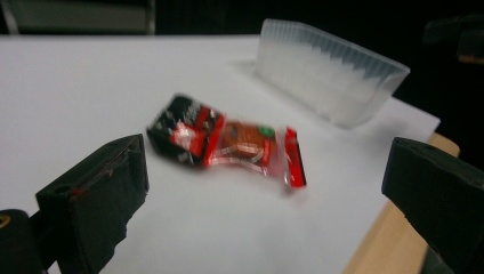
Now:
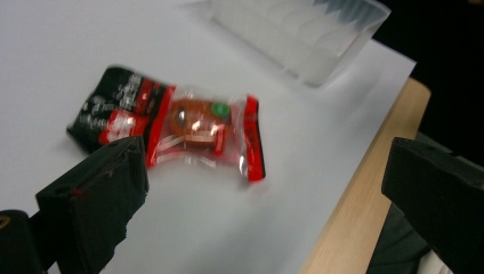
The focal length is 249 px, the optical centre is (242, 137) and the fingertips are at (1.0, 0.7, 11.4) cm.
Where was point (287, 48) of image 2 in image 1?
[320, 94]
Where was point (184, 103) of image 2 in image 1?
[236, 123]
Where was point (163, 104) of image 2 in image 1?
[218, 123]
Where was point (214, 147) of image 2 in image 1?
[261, 157]
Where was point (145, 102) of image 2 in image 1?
[203, 121]
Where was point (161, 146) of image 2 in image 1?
[217, 152]
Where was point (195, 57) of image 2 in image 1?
[242, 97]
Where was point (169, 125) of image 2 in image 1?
[224, 137]
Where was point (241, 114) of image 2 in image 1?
[282, 138]
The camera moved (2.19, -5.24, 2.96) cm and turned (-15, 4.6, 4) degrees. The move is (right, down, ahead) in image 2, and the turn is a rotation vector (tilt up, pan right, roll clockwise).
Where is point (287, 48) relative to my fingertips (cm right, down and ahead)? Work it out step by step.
In image 1: (320, 94)
Lens distortion: small
With the camera's turn undone = (320, 94) rotated by (15, -4.6, -4) degrees = (298, 19)
Shift in y = 19 - 48 = -29 px
Pixels from centre = 19 - 137 = -118 px
Depth = (focal length · move down - pixels from centre · move ahead) / shift = (249 · (-5.24) - (-118) · 2.96) / (-29) = (-1304.76 - (-349.28)) / (-29) = -955.48 / (-29) = 32.9 cm
Right of the camera = (x - centre x) · depth / focal length = (287 - 242) · 32.9 / 249 = 5.9 cm
Down from the camera = (y - centre y) · depth / focal length = (48 - 137) · 32.9 / 249 = -11.8 cm
From the fingertips = (right, down, depth) - fingertips = (5.9, -11.8, 32.9) - (1.0, 0.7, 11.4) = (4.9, -12.5, 21.5) cm
If I closed now, would that point be between the fingertips? no
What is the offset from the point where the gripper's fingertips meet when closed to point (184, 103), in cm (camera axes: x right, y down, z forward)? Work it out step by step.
In image 1: (236, 123)
Lens distortion: small
With the camera's turn undone = (236, 123) rotated by (15, -4.6, -4) degrees = (212, 56)
Shift in y = 56 - 103 = -47 px
Pixels from centre = 56 - 137 = -81 px
Depth = (focal length · move down - pixels from centre · move ahead) / shift = (249 · (-5.24) - (-81) · 2.96) / (-47) = (-1304.76 - (-239.76)) / (-47) = -1065 / (-47) = 22.7 cm
Right of the camera = (x - centre x) · depth / focal length = (184 - 242) · 22.7 / 249 = -5.3 cm
Down from the camera = (y - centre y) · depth / focal length = (103 - 137) · 22.7 / 249 = -3.1 cm
From the fingertips = (right, down, depth) - fingertips = (-5.3, -3.1, 22.7) - (1.0, 0.7, 11.4) = (-6.3, -3.8, 11.3) cm
If I closed now, would that point be between the fingertips? no
